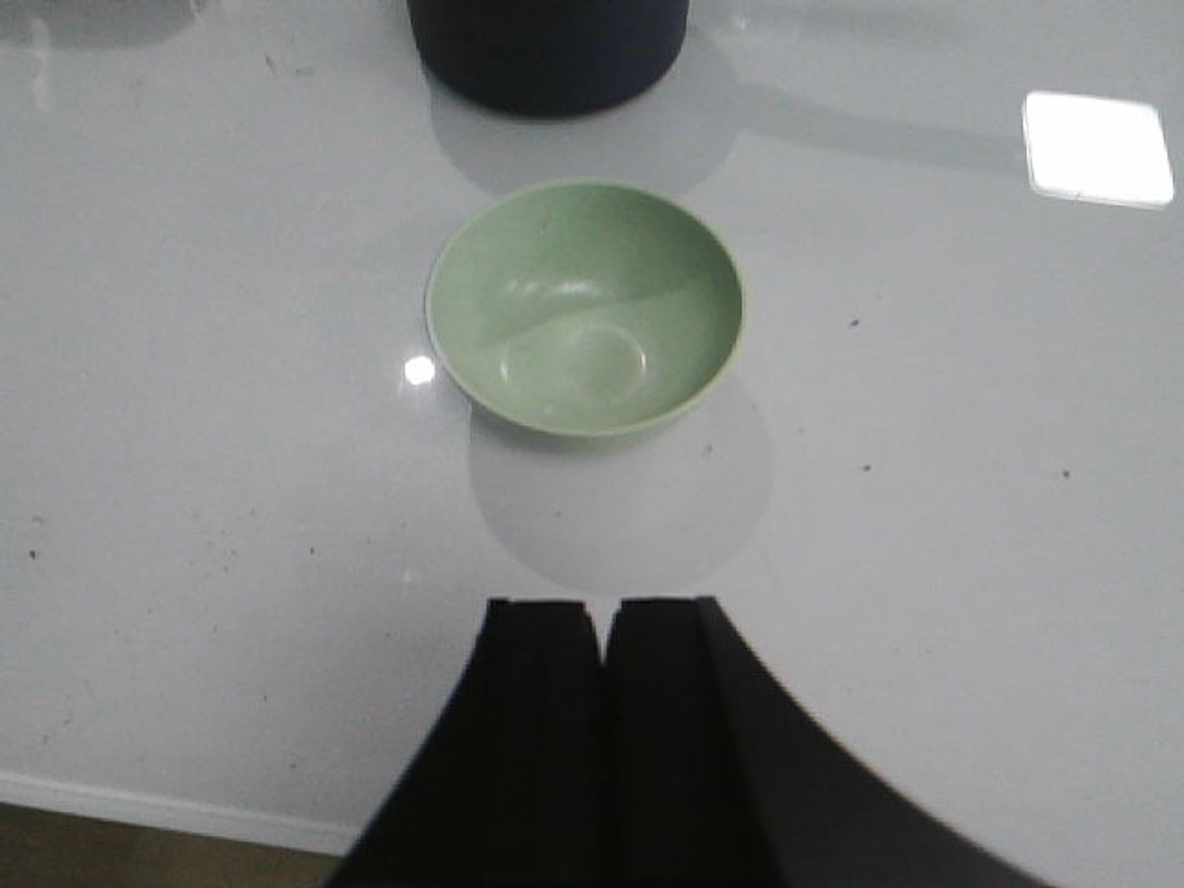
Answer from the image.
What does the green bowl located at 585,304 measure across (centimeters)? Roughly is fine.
13cm.
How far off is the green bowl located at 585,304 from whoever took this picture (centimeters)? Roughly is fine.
45cm.
